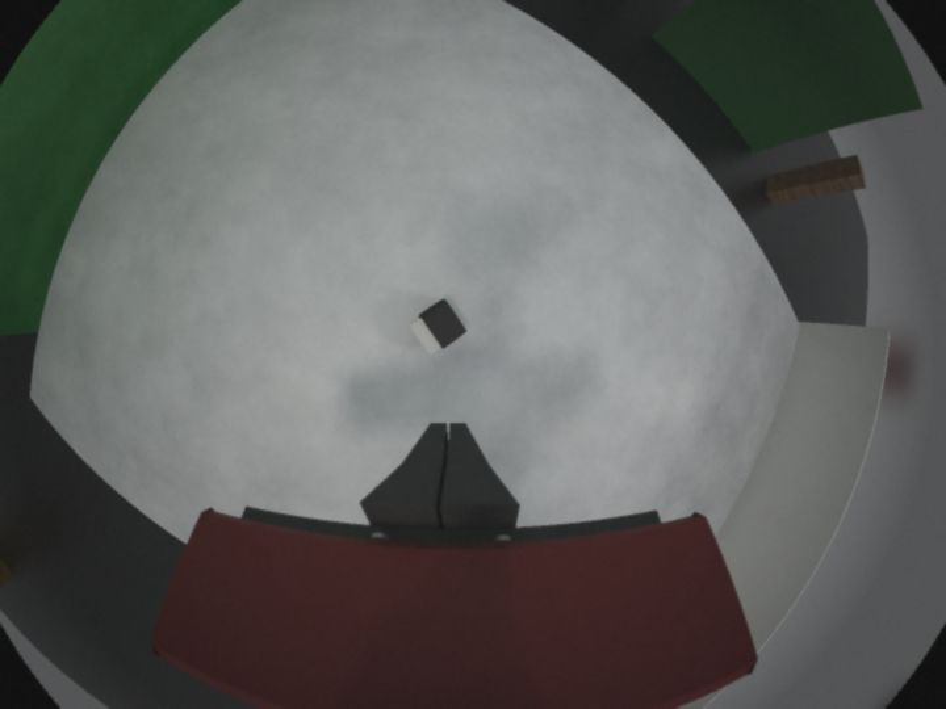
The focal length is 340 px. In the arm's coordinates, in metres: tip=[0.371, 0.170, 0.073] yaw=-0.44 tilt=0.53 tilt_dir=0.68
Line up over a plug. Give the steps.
Plug: at (438, 327)
Going straight down, the gripper lands at: (420, 383)
Error right in the picture ≈ 0.010 m
Error up in the picture ≈ 0.039 m
Picture right, in the arm's axes = (cos(yaw), sin(yaw)) = (cos(-0.44), sin(-0.44)) = (0.905, -0.426)
Picture up, in the arm's axes = (-sin(yaw), cos(yaw)) = (0.426, 0.905)
Move = error right × picture right + error up × picture up = 0.010 × (0.905, -0.426) + 0.039 × (0.426, 0.905) = (0.026, 0.031) m
Target = tip + move = (0.371, 0.170) + (0.026, 0.031) = (0.397, 0.201) m
Distance to move = √(0.026² + 0.031²) = 0.040 m
Lined up already (within 0.02 m)? 0.040 ≥ 0.02, so no
